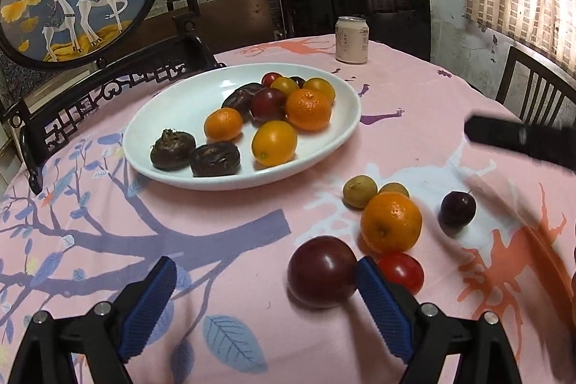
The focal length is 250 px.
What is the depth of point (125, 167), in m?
0.247
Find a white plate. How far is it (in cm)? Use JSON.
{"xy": [184, 105], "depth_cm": 30.6}
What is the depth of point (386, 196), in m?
0.138
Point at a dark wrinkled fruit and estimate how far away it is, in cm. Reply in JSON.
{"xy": [213, 159], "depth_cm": 18.7}
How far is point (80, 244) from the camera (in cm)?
18.0
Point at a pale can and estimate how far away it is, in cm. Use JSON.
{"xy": [351, 31], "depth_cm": 35.6}
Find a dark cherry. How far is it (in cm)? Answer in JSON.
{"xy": [323, 265], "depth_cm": 11.6}
